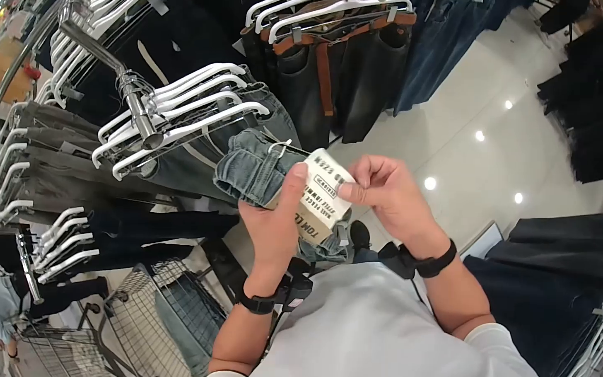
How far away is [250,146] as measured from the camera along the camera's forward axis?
270mm

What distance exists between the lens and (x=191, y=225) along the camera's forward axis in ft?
4.669

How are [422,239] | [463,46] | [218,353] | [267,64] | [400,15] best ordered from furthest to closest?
1. [463,46]
2. [267,64]
3. [400,15]
4. [218,353]
5. [422,239]

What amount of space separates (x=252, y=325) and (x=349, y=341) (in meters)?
0.151

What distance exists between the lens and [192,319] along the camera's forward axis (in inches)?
28.89

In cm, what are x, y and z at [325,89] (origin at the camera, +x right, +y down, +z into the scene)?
(7.6, -32.0, 77.6)

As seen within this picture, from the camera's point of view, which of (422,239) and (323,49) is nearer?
(422,239)

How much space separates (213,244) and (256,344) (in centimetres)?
129.6

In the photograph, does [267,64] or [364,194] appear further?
[267,64]

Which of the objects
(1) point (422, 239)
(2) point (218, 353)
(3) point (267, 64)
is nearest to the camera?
(1) point (422, 239)

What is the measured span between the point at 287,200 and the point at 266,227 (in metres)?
0.038

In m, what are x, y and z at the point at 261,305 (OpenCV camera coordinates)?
(-0.054, 0.156, 0.311)

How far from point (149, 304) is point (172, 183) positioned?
2.493ft

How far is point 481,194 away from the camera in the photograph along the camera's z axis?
1.405 metres

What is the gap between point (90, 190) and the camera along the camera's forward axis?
29.31 inches

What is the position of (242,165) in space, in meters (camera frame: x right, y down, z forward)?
(-0.060, -0.024, 0.255)

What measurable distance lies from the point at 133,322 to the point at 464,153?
2.104 m

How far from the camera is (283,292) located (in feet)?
1.086

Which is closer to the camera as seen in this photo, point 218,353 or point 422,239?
point 422,239

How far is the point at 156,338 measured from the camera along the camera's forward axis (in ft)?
2.867

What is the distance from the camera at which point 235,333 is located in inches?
12.84

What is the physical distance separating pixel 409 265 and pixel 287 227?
7.54 inches

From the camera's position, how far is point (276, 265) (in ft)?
0.928
